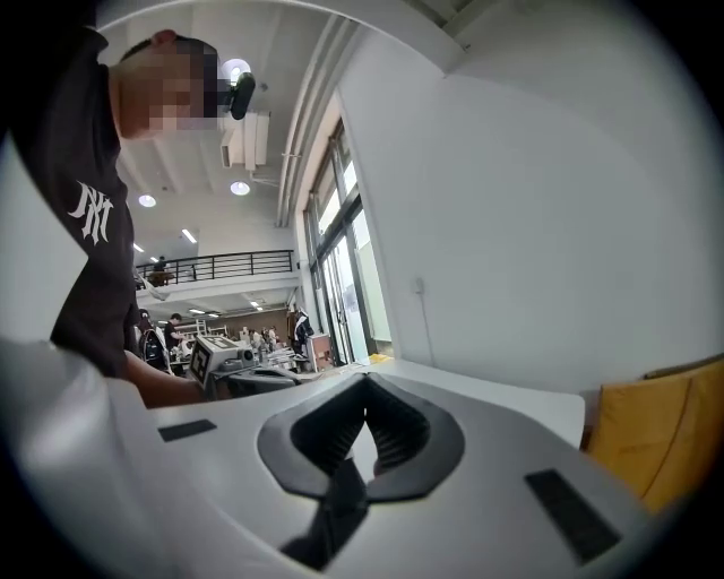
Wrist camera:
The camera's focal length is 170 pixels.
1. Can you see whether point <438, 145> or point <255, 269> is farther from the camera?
Point <255, 269> is further.
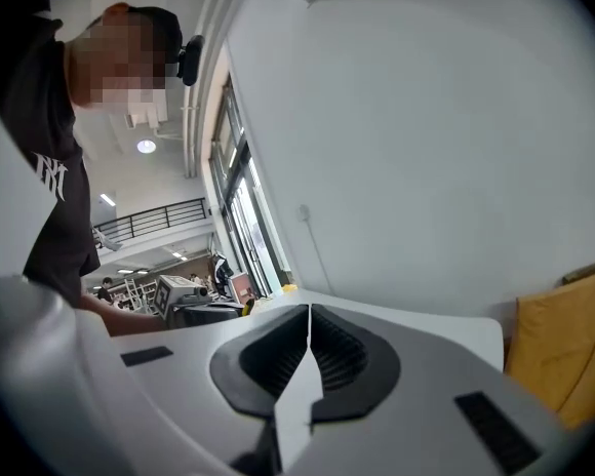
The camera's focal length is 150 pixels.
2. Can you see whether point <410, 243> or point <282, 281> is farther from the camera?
Point <282, 281> is further.
